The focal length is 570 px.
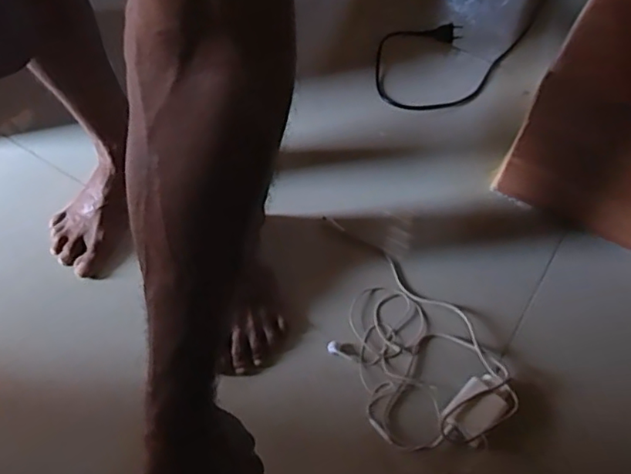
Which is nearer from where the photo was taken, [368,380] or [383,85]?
[368,380]

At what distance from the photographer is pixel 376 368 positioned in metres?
0.726

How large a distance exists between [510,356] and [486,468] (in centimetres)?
15.3

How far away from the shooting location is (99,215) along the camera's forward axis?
0.804 meters

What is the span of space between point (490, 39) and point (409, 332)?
639 mm

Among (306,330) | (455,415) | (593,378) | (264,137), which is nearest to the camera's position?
(264,137)

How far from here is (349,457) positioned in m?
0.703

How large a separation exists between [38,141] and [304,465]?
0.661m

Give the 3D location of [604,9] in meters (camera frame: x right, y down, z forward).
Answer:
(0.389, -0.306, 0.770)

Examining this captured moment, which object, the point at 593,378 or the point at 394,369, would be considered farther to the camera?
the point at 593,378

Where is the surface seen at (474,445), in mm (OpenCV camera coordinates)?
(185, 243, 665)

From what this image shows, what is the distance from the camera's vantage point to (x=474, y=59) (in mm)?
1041

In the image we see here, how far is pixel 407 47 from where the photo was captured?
104.2 centimetres

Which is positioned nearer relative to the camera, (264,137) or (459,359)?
(264,137)

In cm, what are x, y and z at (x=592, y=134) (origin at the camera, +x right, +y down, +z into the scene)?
(33.2, -12.3, 68.8)

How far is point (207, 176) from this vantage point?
28.5 centimetres

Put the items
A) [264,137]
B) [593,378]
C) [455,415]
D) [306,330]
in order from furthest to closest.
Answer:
1. [593,378]
2. [306,330]
3. [455,415]
4. [264,137]

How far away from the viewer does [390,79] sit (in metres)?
1.009

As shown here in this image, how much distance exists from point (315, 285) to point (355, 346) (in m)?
0.100

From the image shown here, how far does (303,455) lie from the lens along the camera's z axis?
74.1cm

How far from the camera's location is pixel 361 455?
2.273 feet

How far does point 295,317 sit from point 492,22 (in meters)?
0.747

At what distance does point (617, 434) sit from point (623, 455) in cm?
4.2
